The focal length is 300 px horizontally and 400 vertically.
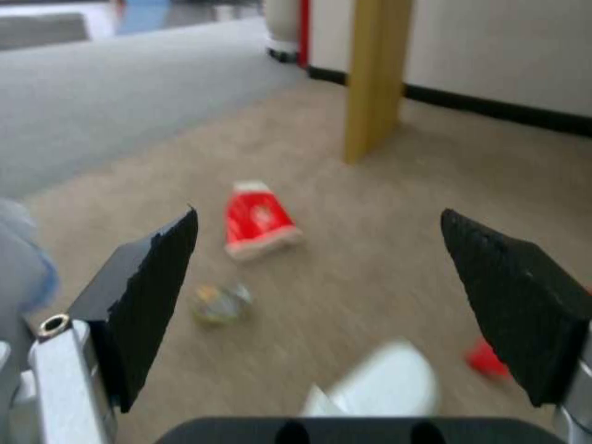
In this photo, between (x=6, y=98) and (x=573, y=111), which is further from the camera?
(x=6, y=98)

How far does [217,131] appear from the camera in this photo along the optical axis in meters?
1.058

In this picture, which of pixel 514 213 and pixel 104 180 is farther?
pixel 104 180

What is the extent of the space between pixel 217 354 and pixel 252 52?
6.727 ft

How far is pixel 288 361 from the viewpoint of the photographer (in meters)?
0.423

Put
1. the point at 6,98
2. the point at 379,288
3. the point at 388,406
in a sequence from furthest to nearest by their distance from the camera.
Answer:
the point at 6,98 → the point at 379,288 → the point at 388,406

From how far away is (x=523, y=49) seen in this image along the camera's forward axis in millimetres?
1047

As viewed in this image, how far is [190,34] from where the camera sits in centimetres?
285.9

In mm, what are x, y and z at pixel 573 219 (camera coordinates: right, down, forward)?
(628, -8, 665)

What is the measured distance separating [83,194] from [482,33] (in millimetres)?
1381

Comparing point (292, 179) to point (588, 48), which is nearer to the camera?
point (292, 179)

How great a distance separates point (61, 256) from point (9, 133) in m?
0.790

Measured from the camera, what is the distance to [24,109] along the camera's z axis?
1245mm

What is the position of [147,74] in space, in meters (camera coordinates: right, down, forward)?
(-0.860, -0.644, 1.695)

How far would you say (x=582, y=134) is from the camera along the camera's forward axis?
1011 mm

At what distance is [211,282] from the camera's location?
1.738 ft

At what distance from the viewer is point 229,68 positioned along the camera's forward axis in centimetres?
177.5

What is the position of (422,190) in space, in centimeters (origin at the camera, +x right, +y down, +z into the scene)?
(32.2, -6.3, 75.8)

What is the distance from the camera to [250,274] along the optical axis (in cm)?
54.7

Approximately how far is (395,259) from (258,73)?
4.535 feet

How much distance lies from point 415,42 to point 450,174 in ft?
2.121

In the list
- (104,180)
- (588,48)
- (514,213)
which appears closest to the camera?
(514,213)

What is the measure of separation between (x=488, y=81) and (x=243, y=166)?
98.0 cm
